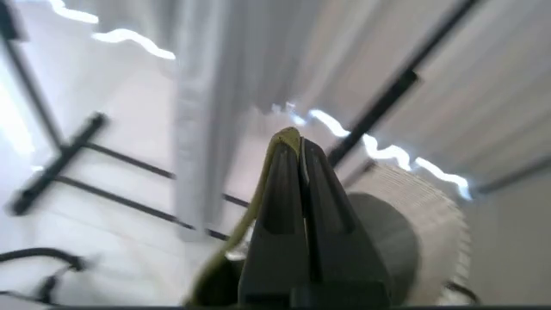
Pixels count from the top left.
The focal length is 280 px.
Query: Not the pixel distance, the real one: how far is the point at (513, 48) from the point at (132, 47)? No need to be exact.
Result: 153 cm
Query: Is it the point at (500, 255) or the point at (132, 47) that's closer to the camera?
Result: the point at (500, 255)
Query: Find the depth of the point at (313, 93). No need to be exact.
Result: 127 cm
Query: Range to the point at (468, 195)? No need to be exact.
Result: 148 cm
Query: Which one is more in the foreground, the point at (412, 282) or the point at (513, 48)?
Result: the point at (412, 282)
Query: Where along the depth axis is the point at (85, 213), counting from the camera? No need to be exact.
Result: 85 cm
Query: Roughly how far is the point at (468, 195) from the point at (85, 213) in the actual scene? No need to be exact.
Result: 174 cm
